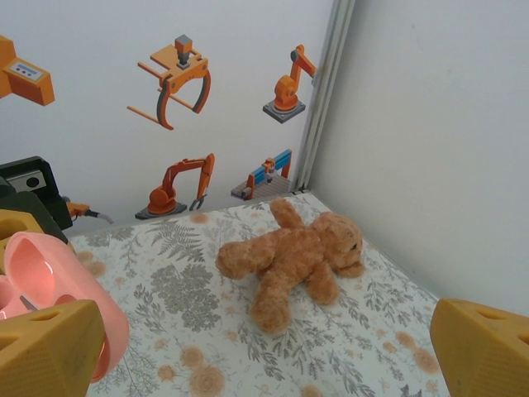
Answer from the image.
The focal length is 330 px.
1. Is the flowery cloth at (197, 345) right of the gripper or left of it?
I'd say left.
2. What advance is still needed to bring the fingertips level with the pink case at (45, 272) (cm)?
2.2 centimeters or so.
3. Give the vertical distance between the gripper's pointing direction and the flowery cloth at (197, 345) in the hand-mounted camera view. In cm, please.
Jog 33.4 centimeters down.
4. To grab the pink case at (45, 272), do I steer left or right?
The pink case at (45, 272)? left.
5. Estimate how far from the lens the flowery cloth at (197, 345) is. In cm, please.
I'd estimate 47.8 centimeters.
